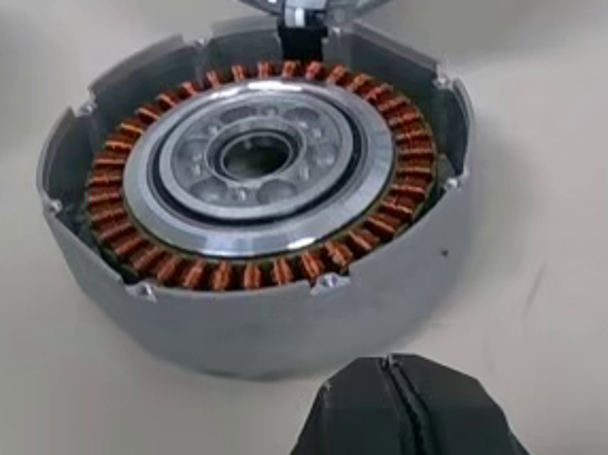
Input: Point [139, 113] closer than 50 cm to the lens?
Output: yes
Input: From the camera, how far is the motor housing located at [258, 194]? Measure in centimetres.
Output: 17.7 cm
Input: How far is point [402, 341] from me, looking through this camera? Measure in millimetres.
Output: 174 mm
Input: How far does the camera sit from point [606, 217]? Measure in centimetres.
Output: 19.3 cm
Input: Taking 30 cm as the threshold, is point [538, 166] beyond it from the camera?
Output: no
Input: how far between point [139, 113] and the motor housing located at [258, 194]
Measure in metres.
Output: 0.047 m
